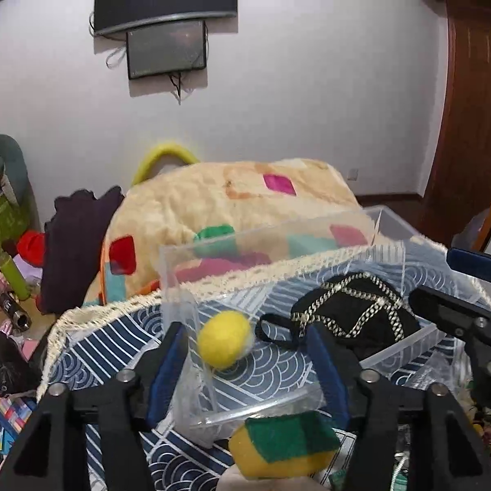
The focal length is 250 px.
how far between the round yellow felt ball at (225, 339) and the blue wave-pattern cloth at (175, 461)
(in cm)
About 11 cm, straight-line.
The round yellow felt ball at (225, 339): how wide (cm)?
About 5 cm across.
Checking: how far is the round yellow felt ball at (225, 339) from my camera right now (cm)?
Around 19 cm.
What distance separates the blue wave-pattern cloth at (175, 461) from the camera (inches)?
Approximately 6 in.
